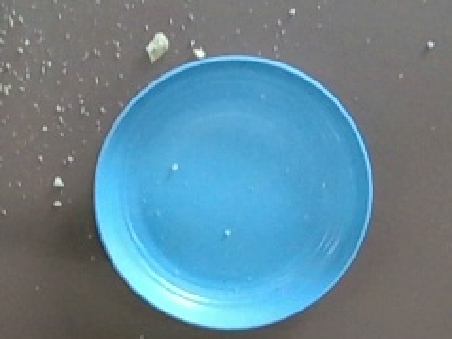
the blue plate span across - 19 centimeters
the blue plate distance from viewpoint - 53 centimeters
